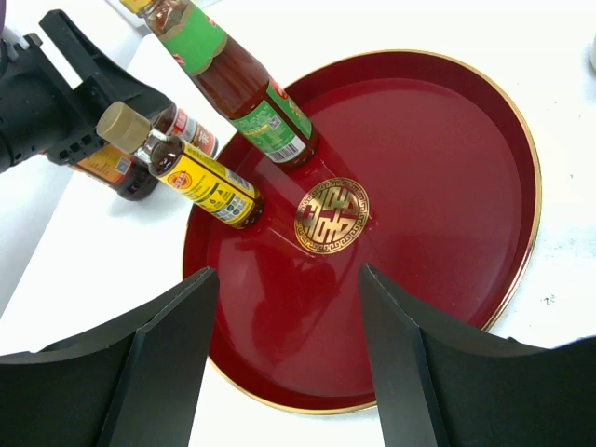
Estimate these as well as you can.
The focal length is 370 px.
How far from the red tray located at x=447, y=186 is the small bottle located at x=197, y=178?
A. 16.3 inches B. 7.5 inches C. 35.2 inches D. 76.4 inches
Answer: B
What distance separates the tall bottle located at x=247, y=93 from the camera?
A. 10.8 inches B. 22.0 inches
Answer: A
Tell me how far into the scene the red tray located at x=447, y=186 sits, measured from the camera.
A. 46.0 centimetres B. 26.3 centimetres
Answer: B
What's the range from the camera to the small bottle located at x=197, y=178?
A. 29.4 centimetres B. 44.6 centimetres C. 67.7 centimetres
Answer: A
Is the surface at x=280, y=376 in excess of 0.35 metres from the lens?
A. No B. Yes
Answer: A
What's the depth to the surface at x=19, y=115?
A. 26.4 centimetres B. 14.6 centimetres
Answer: A
